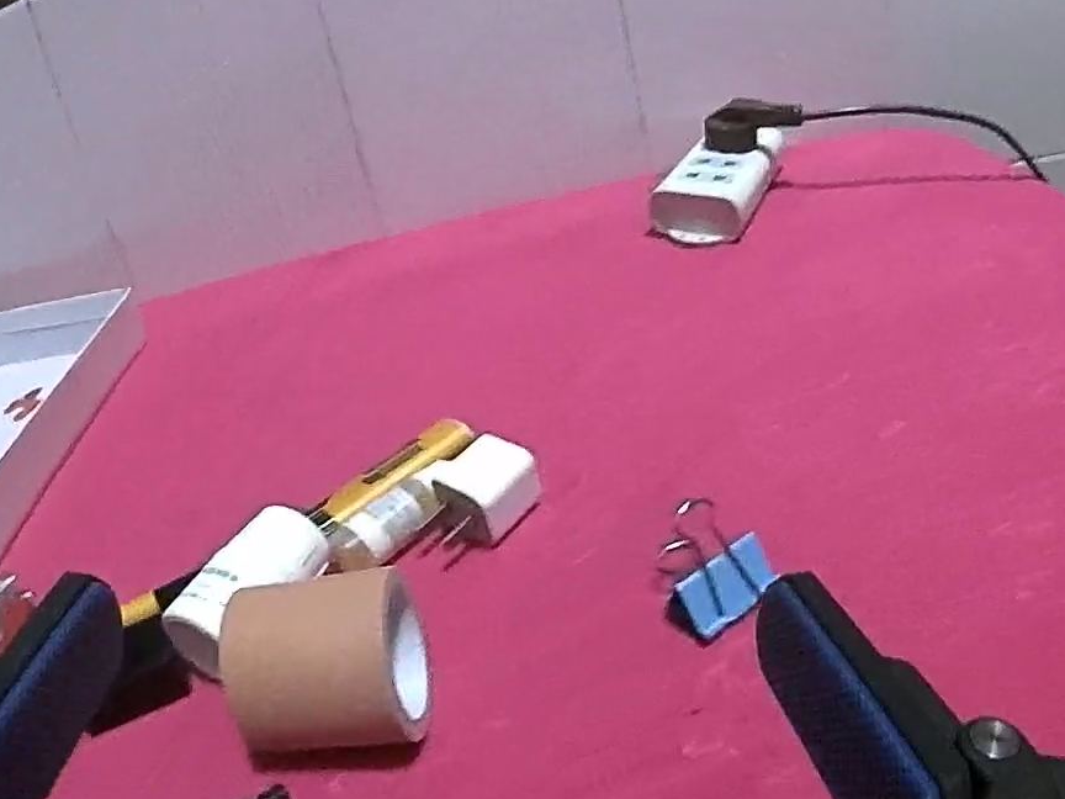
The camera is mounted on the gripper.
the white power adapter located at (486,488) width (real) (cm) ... 3.7
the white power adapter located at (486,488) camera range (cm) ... 26.1
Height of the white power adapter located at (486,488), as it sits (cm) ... 2.6
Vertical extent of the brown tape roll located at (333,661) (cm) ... 5.1
